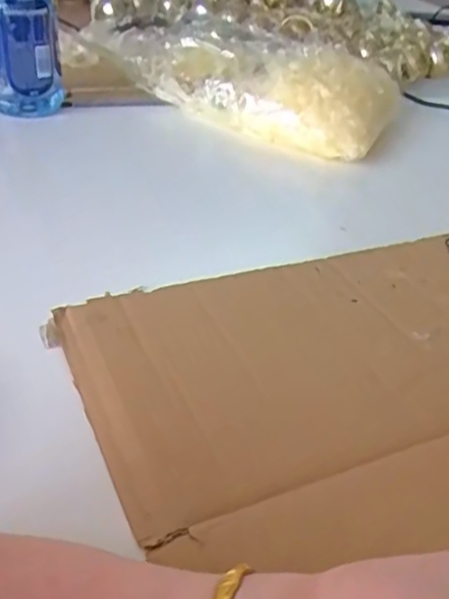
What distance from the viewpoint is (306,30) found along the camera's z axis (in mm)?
985

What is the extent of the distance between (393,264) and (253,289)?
128 mm

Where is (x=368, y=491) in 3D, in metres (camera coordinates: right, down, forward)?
(0.076, 0.102, 0.335)

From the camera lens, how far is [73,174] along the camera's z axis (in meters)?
0.895

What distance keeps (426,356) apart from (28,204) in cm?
69.2

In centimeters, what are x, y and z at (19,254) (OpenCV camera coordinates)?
(-33.5, -7.3, 104.7)

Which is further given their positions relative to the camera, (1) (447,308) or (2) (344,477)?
(1) (447,308)

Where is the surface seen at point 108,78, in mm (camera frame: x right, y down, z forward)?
(-154, -294, 842)

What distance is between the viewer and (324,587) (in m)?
0.209

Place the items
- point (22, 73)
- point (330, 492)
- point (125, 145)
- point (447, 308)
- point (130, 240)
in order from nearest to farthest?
point (330, 492) < point (447, 308) < point (22, 73) < point (125, 145) < point (130, 240)

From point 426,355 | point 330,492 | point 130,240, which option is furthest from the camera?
point 130,240

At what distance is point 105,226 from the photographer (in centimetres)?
98.9

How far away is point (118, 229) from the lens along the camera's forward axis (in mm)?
994

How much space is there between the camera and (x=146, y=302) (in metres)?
0.450

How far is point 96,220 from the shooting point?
979 millimetres

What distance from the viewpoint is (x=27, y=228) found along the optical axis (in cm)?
99.4

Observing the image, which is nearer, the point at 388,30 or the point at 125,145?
the point at 125,145

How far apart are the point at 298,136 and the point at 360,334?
12.54 inches

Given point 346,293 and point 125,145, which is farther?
point 125,145

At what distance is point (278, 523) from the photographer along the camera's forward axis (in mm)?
316

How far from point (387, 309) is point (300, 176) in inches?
11.72

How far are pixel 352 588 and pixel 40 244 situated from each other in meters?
0.904

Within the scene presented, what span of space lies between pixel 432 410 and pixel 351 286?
136 mm
